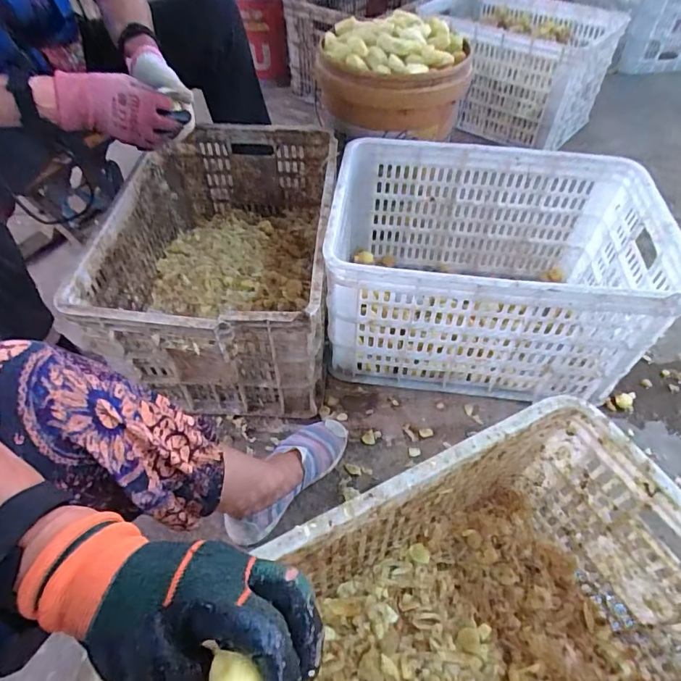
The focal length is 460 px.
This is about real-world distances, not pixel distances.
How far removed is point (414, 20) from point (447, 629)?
1070 mm

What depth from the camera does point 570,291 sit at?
60.6cm

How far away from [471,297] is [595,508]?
0.979 feet

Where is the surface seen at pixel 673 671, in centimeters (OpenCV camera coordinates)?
(37.3, 37.1, 51.3)

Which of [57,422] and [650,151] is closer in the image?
[57,422]

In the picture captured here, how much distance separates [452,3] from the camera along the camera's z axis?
5.473ft

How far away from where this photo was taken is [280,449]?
2.347 ft

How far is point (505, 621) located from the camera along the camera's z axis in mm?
551

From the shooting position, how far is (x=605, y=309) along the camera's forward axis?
629mm

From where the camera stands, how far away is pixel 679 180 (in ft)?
4.167

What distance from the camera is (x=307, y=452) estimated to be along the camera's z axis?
0.687 meters

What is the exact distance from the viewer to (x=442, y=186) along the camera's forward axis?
2.940 ft

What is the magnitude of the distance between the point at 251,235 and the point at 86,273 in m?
0.395

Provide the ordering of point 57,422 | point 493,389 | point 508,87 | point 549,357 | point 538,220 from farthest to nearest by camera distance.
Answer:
1. point 508,87
2. point 538,220
3. point 493,389
4. point 549,357
5. point 57,422

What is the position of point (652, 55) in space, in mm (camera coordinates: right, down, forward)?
(1216, -1111, 1787)

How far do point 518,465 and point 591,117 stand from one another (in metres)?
1.402

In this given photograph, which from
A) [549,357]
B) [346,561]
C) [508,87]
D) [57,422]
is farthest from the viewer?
[508,87]

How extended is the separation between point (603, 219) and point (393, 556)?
734 millimetres

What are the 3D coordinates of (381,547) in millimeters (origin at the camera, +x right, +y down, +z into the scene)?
(49, 246, 545)

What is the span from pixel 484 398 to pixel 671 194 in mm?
869

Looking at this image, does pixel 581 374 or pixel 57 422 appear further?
pixel 581 374

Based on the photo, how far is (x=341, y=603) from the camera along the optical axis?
57.7cm

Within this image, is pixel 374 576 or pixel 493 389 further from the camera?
pixel 493 389
